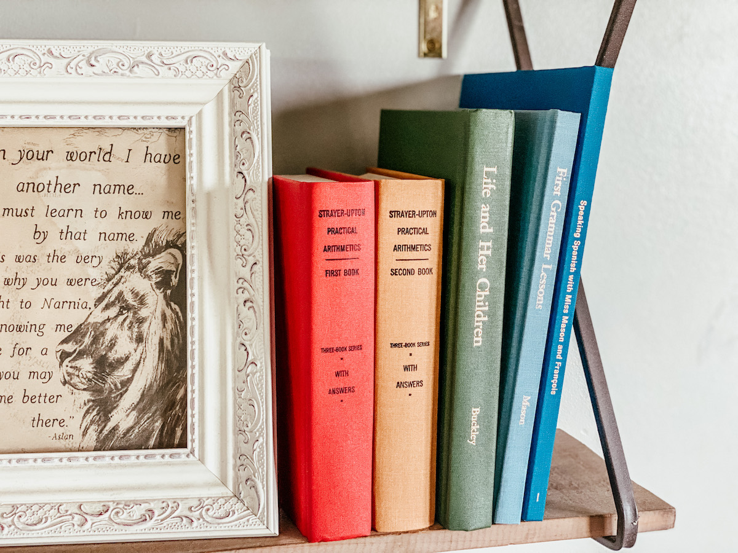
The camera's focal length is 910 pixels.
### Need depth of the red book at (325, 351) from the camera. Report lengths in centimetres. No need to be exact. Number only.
47

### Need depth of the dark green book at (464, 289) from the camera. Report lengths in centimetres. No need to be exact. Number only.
48

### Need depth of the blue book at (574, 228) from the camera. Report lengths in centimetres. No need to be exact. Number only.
49

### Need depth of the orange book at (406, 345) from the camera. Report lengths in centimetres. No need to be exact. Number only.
48

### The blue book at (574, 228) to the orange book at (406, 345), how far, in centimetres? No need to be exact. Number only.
11

